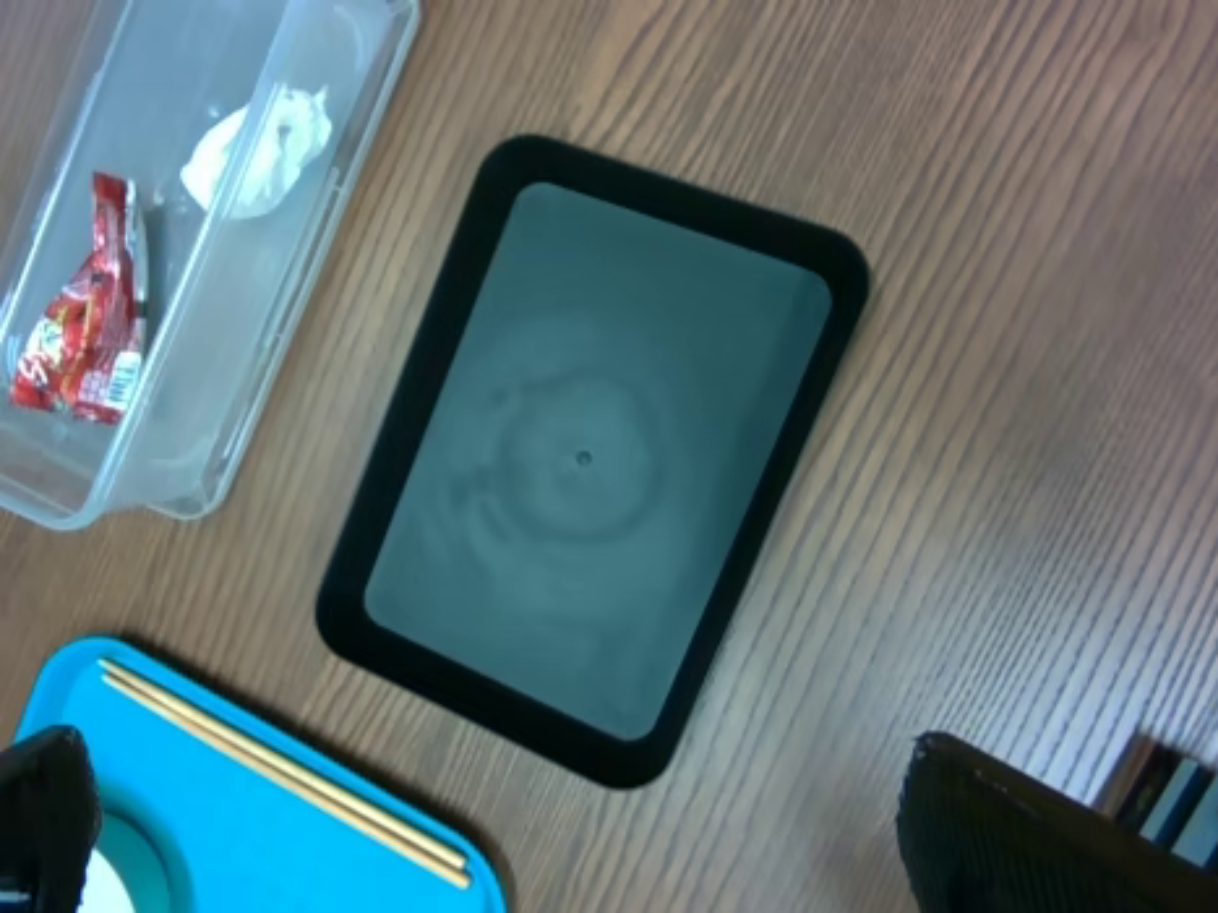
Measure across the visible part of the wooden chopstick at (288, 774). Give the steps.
Physical span ≈ 23.8 cm
Opposite edges: (105, 673), (468, 874)
Apparent span = √((468 − 105)² + (874 − 673)²) = 415 px
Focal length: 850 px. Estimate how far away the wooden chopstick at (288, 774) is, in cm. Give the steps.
Depth = focal length × physical span / apparent span = 850 × 23.8 / 415 = 48.7 cm
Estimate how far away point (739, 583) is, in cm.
41.3
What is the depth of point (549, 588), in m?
0.434
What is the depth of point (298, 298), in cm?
46.5
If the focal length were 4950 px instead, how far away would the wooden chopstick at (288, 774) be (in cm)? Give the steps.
Depth = focal length × physical span / apparent span = 4950 × 23.8 / 415 = 283.9 cm
